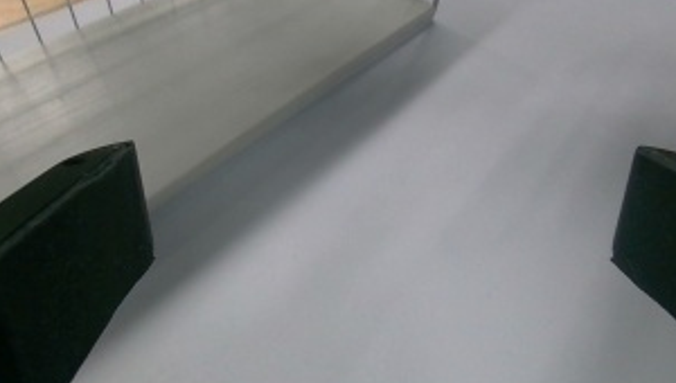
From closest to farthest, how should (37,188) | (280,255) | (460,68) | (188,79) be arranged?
(37,188) < (280,255) < (188,79) < (460,68)

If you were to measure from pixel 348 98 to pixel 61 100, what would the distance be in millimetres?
172

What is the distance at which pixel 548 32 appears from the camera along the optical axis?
403mm

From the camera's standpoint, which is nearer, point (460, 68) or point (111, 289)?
point (111, 289)

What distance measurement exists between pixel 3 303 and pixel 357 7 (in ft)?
1.168

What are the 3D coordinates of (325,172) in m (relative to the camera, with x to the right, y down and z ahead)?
(-0.007, -0.011, 0.282)

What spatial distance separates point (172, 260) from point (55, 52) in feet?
0.565

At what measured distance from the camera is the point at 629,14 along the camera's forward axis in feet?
1.422

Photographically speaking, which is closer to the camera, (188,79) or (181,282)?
(181,282)

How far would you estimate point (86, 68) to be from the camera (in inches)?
11.85

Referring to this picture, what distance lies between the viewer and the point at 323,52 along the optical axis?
1.090 ft

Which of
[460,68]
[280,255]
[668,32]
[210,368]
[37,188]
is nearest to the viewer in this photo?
[37,188]

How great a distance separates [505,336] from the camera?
0.224m

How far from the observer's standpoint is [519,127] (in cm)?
32.3

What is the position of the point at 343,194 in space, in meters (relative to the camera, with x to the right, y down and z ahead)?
(0.003, 0.002, 0.272)

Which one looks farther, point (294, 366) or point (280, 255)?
point (280, 255)

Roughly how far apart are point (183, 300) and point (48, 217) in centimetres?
16.7

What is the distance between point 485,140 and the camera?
31.1 centimetres

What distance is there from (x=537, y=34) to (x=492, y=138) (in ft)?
0.480

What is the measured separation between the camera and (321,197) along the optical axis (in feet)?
0.885

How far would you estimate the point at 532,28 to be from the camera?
1.333 ft

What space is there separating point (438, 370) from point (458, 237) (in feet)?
0.242

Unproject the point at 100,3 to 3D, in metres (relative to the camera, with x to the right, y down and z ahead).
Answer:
(-0.177, -0.140, 0.362)
